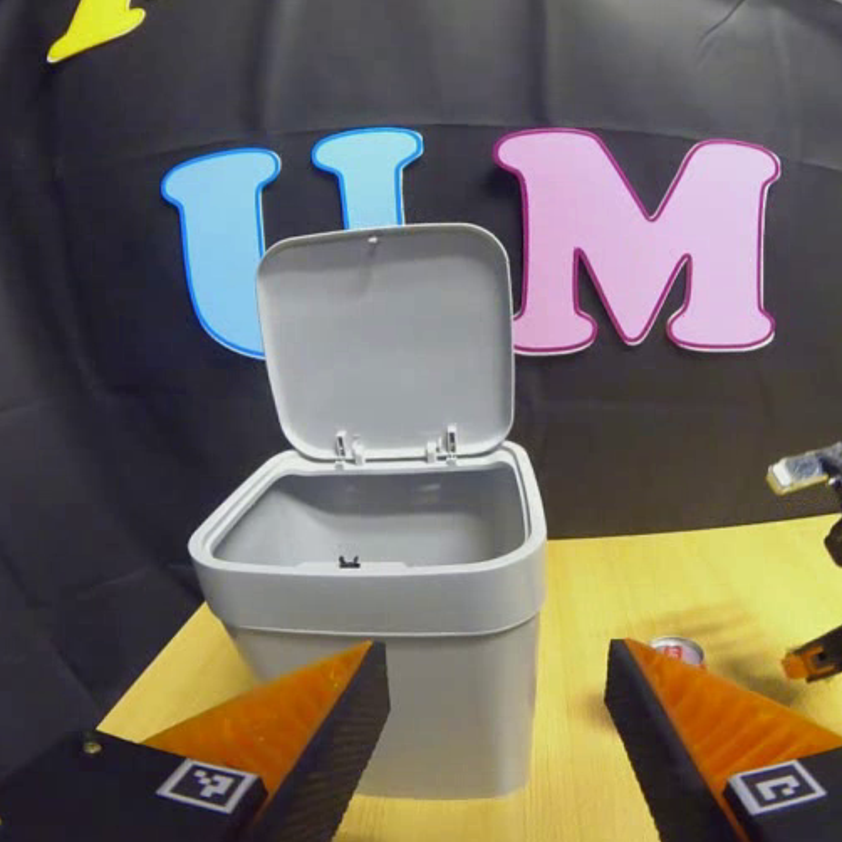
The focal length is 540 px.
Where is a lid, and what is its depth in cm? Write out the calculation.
Pixel: (386, 334)
Opposite edges: (263, 351), (511, 335)
Size in the image = √((511 − 263)² + (351 − 335)²) = 249 px
Real size ≈ 19.6 cm
Distance = focal length × real size ÷ size in the image = 540 × 19.6 ÷ 249 = 42.5 cm
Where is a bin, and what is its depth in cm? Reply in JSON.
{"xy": [373, 611], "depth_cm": 25.0}
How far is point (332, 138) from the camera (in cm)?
53.5
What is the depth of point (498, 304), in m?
0.398
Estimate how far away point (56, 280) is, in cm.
56.1
